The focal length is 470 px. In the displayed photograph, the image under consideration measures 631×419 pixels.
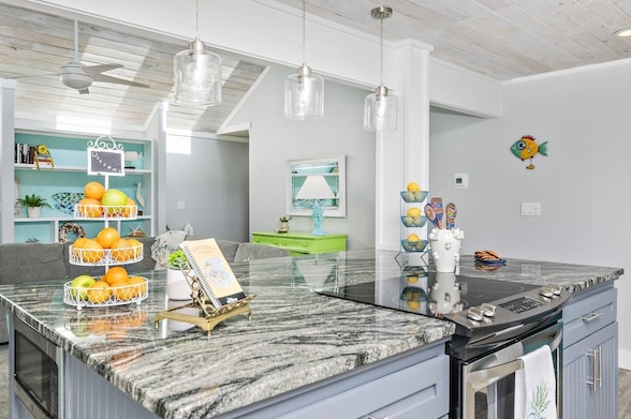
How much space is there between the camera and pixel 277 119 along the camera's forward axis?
588 centimetres

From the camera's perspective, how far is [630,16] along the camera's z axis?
279 centimetres

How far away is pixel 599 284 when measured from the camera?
2168 mm

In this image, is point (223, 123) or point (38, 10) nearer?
point (38, 10)

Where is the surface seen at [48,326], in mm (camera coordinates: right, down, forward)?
(-721, 316, 1247)

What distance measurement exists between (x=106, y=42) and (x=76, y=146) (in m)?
2.01

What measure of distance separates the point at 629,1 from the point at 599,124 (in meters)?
1.49

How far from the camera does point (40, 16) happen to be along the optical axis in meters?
4.00

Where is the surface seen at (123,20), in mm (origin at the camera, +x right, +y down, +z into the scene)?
(-890, -877, 2149)

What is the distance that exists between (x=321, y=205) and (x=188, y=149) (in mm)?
2820

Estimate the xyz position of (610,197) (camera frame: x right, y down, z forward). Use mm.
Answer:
(2381, -95, 3814)

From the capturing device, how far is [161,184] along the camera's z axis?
620cm

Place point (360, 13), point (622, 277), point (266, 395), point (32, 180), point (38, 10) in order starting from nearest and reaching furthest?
point (266, 395) < point (38, 10) < point (360, 13) < point (622, 277) < point (32, 180)

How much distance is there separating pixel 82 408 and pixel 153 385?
1.64ft

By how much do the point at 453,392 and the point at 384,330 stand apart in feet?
1.06

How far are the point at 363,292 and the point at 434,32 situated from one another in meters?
2.18

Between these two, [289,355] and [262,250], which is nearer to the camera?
[289,355]

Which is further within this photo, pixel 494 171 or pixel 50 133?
pixel 50 133

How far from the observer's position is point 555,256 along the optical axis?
13.5 feet

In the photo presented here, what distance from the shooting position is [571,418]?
1.94 meters

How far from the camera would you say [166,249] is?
468 cm

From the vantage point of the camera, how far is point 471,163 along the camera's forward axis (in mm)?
4658

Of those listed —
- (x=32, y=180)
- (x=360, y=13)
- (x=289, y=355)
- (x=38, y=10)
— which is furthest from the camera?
(x=32, y=180)
